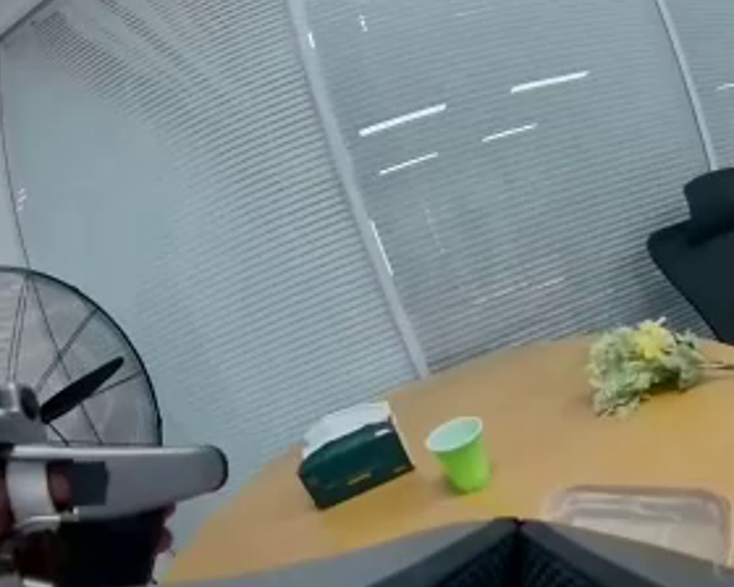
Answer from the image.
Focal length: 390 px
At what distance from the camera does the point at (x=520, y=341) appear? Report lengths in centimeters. About 104.5 cm.
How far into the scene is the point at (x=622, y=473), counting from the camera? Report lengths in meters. About 0.334 m.
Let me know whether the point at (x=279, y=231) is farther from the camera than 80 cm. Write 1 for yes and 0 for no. 1
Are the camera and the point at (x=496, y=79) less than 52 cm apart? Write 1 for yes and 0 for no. 0
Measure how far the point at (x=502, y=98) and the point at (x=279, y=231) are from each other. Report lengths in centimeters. About 69.9 cm.
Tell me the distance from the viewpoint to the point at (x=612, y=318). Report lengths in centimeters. About 99.5 cm.
